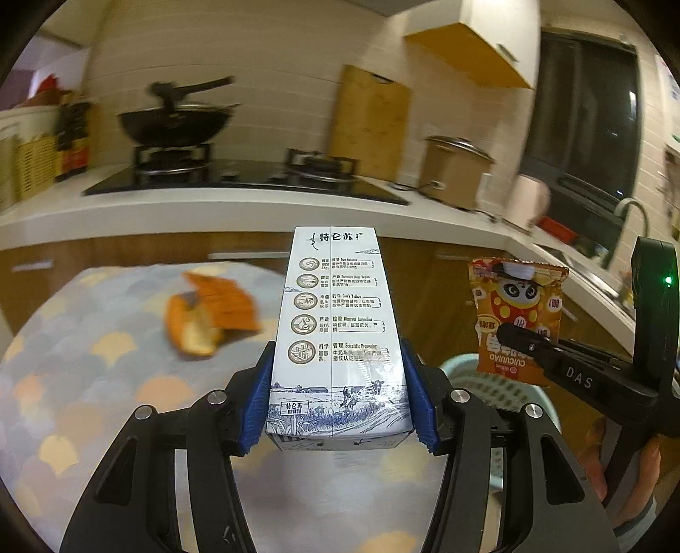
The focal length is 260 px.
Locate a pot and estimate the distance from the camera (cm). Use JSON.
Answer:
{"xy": [455, 170], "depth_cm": 77.2}

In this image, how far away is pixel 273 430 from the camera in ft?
0.269

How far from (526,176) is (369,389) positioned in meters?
1.171

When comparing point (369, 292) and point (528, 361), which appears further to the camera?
point (528, 361)

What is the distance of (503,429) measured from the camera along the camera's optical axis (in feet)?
0.202

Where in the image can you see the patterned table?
[85, 383]

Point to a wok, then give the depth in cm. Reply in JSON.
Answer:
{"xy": [174, 123], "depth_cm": 38.2}

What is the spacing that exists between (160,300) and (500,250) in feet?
2.879

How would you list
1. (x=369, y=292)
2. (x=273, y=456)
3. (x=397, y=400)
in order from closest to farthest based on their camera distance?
(x=397, y=400) → (x=369, y=292) → (x=273, y=456)

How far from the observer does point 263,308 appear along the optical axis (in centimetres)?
33.2

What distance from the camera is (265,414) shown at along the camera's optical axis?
0.084 m

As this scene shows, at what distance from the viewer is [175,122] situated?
37.9cm

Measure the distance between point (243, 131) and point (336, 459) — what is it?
96.3 cm

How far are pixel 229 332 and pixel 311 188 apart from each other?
32.8 centimetres

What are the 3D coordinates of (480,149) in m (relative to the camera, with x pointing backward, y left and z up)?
(-0.736, -0.494, 0.463)

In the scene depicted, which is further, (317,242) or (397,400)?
(317,242)

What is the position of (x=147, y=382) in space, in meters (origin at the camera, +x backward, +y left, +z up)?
(-0.191, 0.190, -0.099)

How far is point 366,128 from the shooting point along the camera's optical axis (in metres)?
0.889

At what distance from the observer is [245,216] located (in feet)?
1.245

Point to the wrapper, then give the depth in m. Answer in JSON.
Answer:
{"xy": [518, 320], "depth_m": 0.176}

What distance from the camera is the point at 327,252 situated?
0.150 meters
